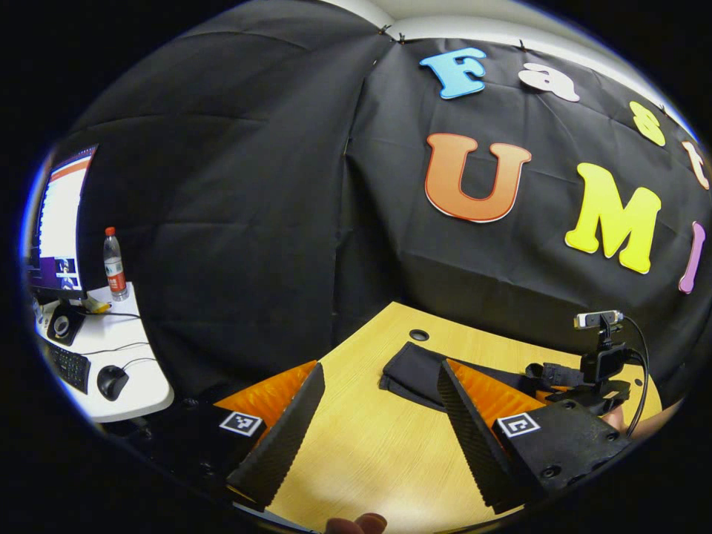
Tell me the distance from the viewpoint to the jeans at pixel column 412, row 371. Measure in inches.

Approximately 15.5 inches.

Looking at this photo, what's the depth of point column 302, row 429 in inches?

Approximately 3.7 inches.

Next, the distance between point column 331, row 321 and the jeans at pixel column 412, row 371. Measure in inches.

Approximately 19.5 inches.

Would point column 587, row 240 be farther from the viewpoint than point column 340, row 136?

No.

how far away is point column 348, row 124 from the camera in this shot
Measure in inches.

Approximately 25.9 inches.

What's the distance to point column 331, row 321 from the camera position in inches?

Approximately 33.5 inches.

